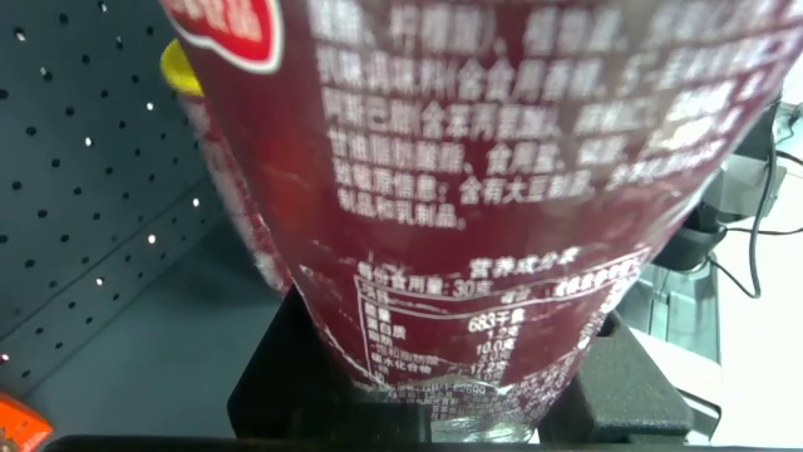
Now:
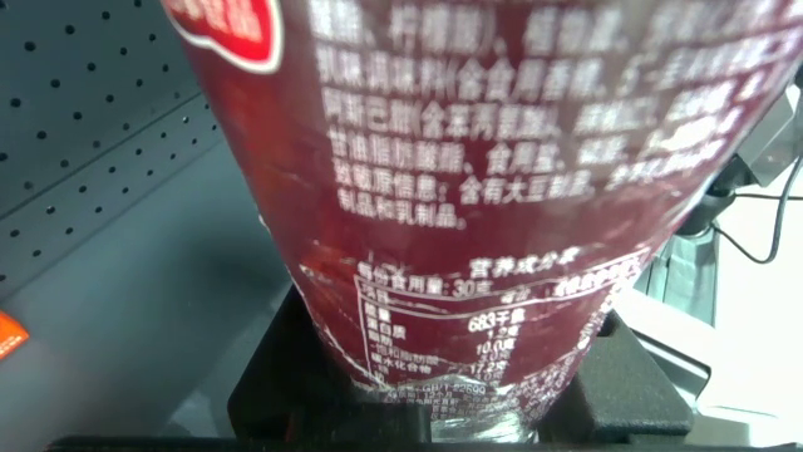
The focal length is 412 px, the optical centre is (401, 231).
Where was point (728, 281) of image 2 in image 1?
[730, 316]
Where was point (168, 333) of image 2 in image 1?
[185, 410]
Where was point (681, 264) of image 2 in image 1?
[681, 300]
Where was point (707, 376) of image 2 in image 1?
[717, 415]
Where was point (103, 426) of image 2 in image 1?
out of view
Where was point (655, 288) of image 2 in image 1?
[657, 327]
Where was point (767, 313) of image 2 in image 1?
[771, 345]
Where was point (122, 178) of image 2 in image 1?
[138, 260]
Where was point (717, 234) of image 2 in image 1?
[713, 267]
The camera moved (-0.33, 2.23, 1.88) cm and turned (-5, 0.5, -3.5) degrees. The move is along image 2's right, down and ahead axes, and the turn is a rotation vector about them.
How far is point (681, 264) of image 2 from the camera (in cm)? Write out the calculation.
Match in image 1: (681, 300)
Lens distortion: small
Corrected for the turn = (681, 300) rotated by (5, -0.5, 3.5) degrees = (669, 280)
Parallax in y = 280 − 264 = 16 px
Pixels from centre = 280 − 231 = 49 px
Depth = (focal length × move down − pixels from centre × move ahead) / parallax = (412 × 2.23 − 49 × 1.88) / 16 = (918.76 − 92.12) / 16 = 826.64 / 16 = 51.7 cm
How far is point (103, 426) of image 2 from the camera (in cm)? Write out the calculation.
Match in image 1: out of view, so can't triangulate
Estimated depth ≈ 23.5 cm
